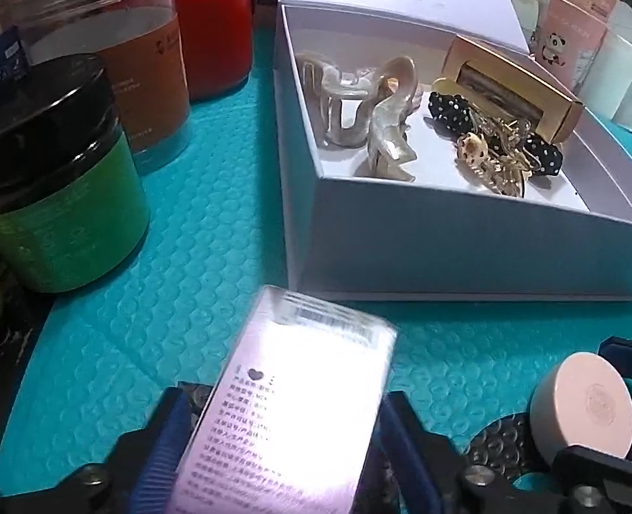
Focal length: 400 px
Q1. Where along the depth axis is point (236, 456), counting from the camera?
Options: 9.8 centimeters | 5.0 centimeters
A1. 9.8 centimeters

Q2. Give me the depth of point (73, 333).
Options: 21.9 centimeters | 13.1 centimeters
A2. 13.1 centimeters

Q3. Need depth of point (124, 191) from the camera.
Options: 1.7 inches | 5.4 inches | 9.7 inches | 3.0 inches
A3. 5.4 inches

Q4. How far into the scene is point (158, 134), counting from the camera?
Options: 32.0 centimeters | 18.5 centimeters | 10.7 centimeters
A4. 18.5 centimeters

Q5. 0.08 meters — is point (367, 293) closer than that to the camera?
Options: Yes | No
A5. No

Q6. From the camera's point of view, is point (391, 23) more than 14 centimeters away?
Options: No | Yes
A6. Yes

